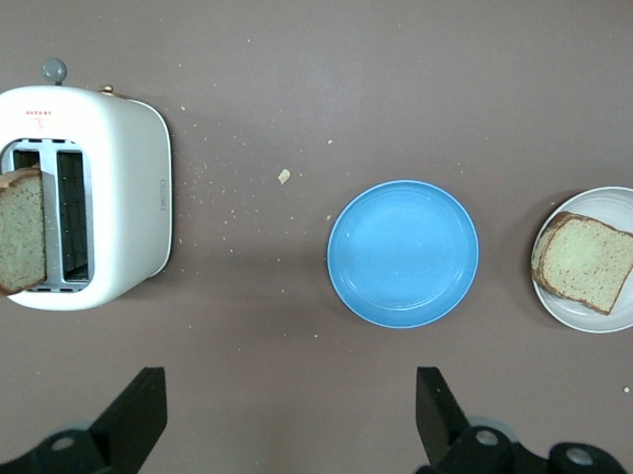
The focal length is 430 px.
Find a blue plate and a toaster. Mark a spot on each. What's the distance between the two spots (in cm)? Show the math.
Blue plate: at (402, 246), depth ≈ 57.1 cm
Toaster: at (100, 145), depth ≈ 40.2 cm
Difference in the image plane ≈ 33.7 cm
Depth difference = 57.1 - 40.2 = 16.9 cm
Total distance = √(difference in the image plane² + depth difference²) = √(33.7² + 16.9²) = 37.7 cm
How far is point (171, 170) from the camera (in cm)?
56.1
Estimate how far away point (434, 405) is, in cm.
12.3
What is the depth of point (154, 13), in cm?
53.5
